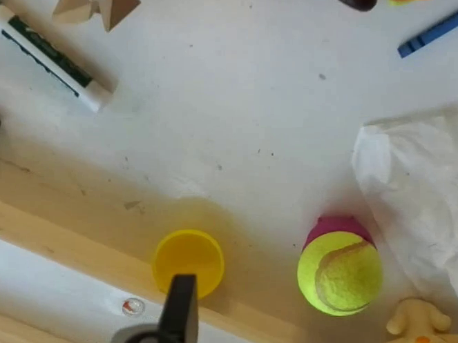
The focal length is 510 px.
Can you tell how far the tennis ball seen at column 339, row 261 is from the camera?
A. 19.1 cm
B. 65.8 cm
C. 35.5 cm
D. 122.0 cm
C.

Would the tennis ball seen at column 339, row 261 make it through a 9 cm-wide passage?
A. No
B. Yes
B.

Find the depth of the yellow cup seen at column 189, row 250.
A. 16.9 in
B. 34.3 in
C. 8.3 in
A.

